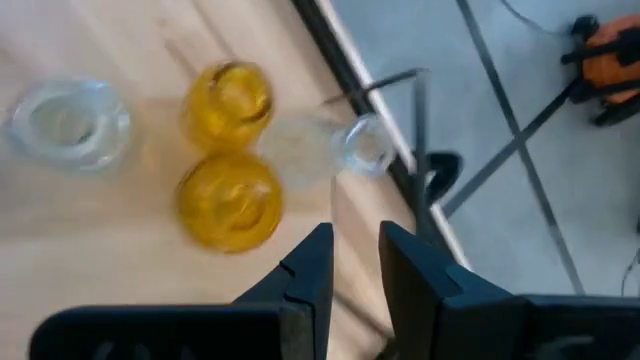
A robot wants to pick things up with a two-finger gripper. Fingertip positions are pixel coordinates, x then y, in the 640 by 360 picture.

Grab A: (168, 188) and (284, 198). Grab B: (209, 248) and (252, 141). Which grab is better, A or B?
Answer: A

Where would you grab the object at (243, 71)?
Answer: [[173, 184], [284, 188]]

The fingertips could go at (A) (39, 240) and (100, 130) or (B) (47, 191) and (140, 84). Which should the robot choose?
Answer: B

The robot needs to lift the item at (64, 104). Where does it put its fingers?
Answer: [[58, 183], [112, 76]]

